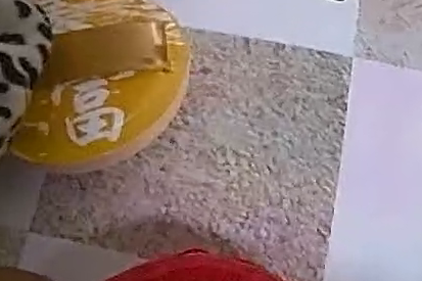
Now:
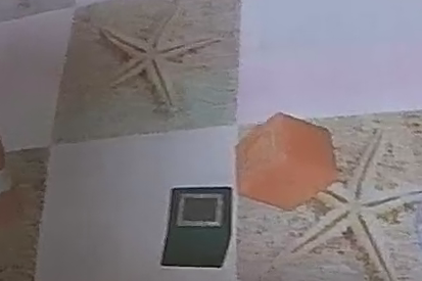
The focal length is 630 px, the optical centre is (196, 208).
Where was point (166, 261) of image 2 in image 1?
out of view
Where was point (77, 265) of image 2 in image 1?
out of view
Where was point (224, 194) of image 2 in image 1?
out of view
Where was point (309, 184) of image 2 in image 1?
out of view
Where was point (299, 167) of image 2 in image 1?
out of view
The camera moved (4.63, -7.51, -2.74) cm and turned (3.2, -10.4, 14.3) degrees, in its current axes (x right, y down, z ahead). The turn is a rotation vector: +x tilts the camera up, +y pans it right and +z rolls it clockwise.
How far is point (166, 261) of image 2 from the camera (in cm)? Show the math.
In image 1: out of view, so can't triangulate
Estimated depth ≈ 18.7 cm
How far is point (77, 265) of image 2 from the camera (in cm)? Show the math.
In image 1: out of view, so can't triangulate
Estimated depth ≈ 19.6 cm
